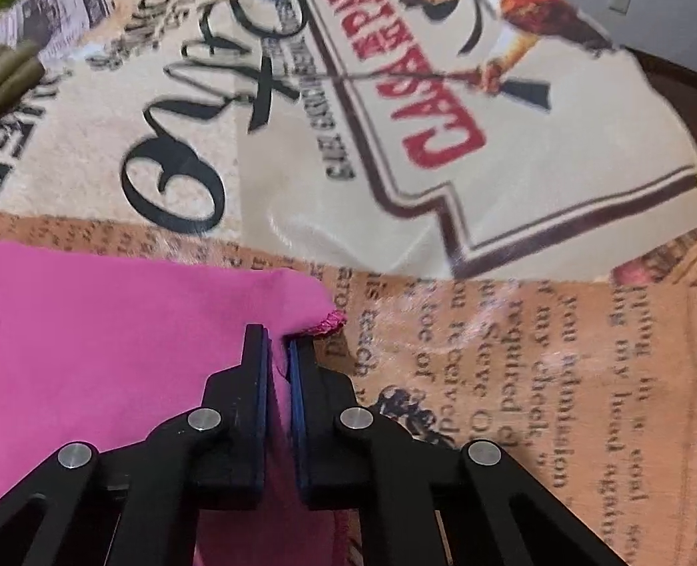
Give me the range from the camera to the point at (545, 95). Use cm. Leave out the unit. 17.9
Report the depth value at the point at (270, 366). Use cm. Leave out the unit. 10.6
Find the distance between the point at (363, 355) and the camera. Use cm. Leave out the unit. 13.9
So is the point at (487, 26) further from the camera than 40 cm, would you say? No.
